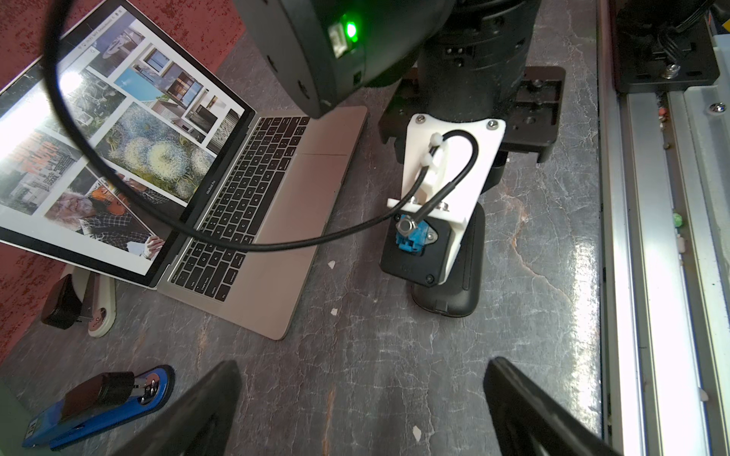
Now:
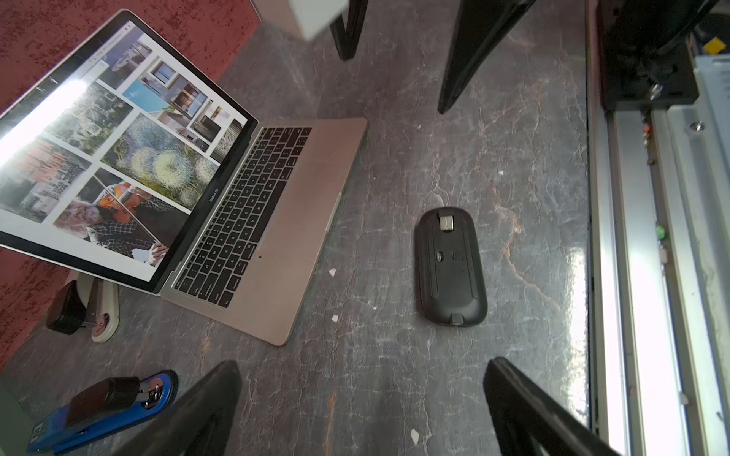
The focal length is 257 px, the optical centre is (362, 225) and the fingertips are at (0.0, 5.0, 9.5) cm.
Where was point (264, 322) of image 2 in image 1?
[262, 317]
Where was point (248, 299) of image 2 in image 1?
[246, 293]
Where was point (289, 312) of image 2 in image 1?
[287, 306]
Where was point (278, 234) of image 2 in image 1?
[276, 225]
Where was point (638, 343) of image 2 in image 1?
[653, 336]
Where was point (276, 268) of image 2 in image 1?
[274, 261]
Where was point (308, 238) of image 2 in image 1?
[306, 230]
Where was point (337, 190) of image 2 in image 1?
[336, 180]
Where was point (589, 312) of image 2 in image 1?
[601, 304]
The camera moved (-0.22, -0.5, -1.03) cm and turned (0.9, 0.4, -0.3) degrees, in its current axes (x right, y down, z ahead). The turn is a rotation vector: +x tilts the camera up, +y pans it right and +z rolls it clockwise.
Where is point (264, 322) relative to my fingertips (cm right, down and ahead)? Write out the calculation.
Same point in image 1: (262, 317)
Lens distortion: small
Corrected for the turn = (262, 317) rotated by (-0.9, -0.4, 0.3) degrees = (259, 321)
Parallax in x = 259 - 264 = -5 px, too small to triangulate
Depth by eye ≈ 27.9 cm
Right of the camera ≈ -10.7 cm
Down from the camera ≈ 9.9 cm
From the fingertips = (right, down, depth) - fingertips = (-10.7, 9.9, 27.9) - (0.0, 5.0, 9.5) = (-10.7, 4.9, 18.4) cm
Is that point where the fingertips would close? no
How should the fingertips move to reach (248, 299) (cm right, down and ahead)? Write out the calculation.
Same point in image 1: (246, 293)
Lens distortion: small
Corrected for the turn = (246, 293) rotated by (-0.9, -0.4, 0.3) degrees = (243, 297)
Parallax in x = 243 - 248 = -5 px, too small to triangulate
Depth by eye ≈ 30.0 cm
Right of the camera ≈ -13.3 cm
Down from the camera ≈ 8.0 cm
From the fingertips = (right, down, depth) - fingertips = (-13.3, 8.0, 30.0) - (0.0, 5.0, 9.5) = (-13.3, 3.0, 20.5) cm
Is that point where the fingertips would close? no
